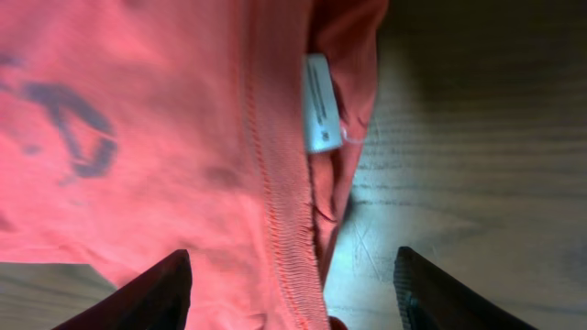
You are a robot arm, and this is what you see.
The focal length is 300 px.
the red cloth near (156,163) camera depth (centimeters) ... 15.8
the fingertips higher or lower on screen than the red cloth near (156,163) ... lower
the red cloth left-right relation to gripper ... left
